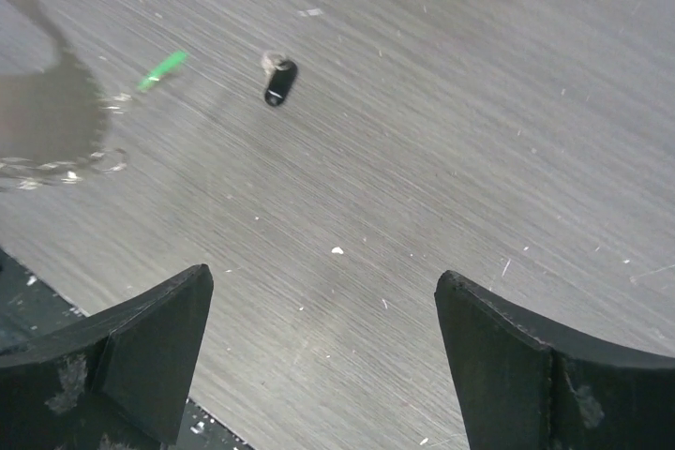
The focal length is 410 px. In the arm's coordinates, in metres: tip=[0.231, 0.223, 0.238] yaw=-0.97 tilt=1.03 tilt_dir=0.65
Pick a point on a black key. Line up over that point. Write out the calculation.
Black key: pixel (286, 69)
Going straight down, the gripper lands at: (347, 287)
Error right in the image ≈ -0.058 m
Error up in the image ≈ 0.213 m
Image right, in the arm's axes = (cos(yaw), sin(yaw)) = (cos(-0.97), sin(-0.97)) = (0.565, -0.825)
Image up, in the arm's axes = (-sin(yaw), cos(yaw)) = (0.825, 0.565)
Move = error right · image right + error up · image up = -0.058 · (0.565, -0.825) + 0.213 · (0.825, 0.565) = (0.143, 0.168) m
New position = tip + move = (0.231, 0.223) + (0.143, 0.168) = (0.374, 0.391) m
Length of the move = √(0.143² + 0.168²) = 0.221 m
Lined up already (within 0.02 m)? 0.221 ≥ 0.02, so no
